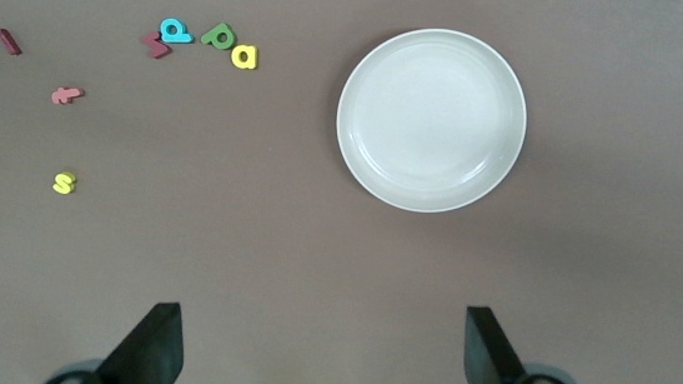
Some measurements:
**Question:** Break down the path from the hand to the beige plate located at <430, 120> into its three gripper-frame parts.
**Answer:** 9.0 centimeters right, then 3.9 centimeters up, then 37.0 centimeters forward.

